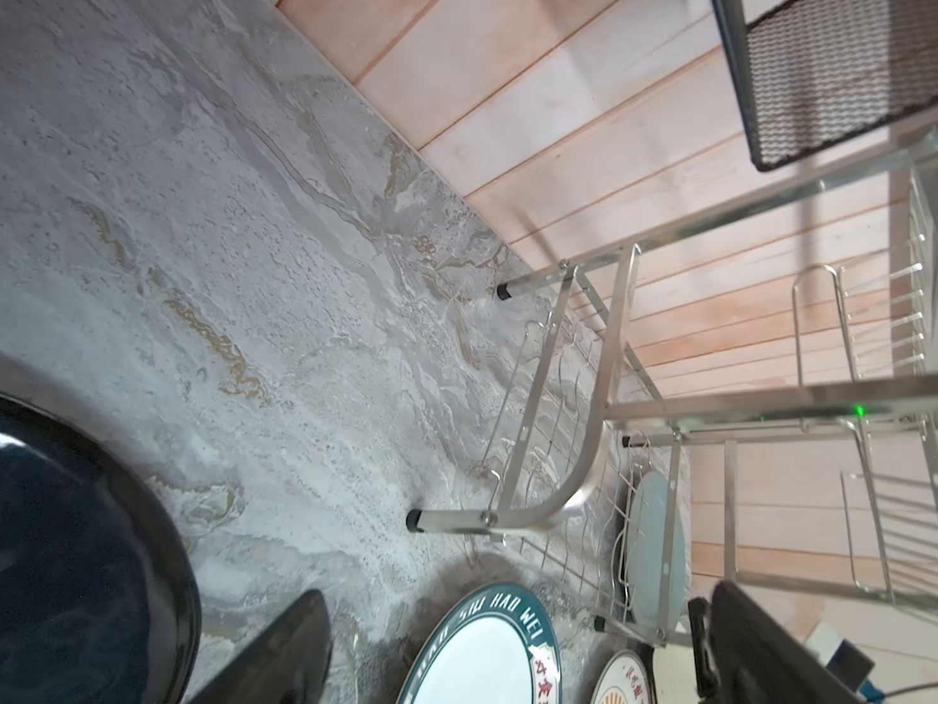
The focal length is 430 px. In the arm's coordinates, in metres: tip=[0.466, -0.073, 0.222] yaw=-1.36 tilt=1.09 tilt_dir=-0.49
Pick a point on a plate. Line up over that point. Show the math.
Plate: pixel (482, 685)
Going straight down, the gripper lands at: (192, 549)
Error right in the picture ≈ 0.224 m
Error up in the picture ≈ -0.120 m
Picture right, in the arm's axes = (cos(yaw), sin(yaw)) = (cos(-1.36), sin(-1.36)) = (0.209, -0.978)
Picture up, in the arm's axes = (-sin(yaw), cos(yaw)) = (0.978, 0.209)
Move = error right · picture right + error up · picture up = 0.224 · (0.209, -0.978) + (-0.120) · (0.978, 0.209) = (-0.071, -0.244) m
Target = tip + move = (0.466, -0.073) + (-0.071, -0.244) = (0.395, -0.317) m
Distance to move = √((-0.071)² + (-0.244)²) = 0.254 m
Lined up before the move (within 0.02 m)? 0.254 ≥ 0.02, so no
